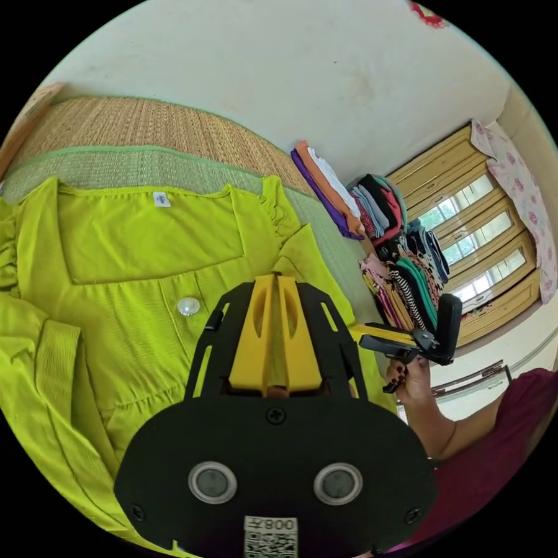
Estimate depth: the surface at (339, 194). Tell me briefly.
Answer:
The surface at (339, 194) sits 770 mm from the camera.
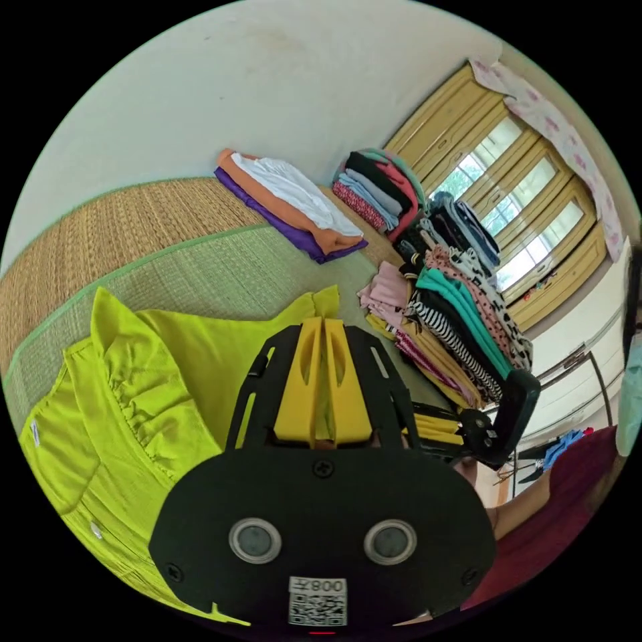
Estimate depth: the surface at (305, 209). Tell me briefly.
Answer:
The surface at (305, 209) sits 471 mm from the camera.
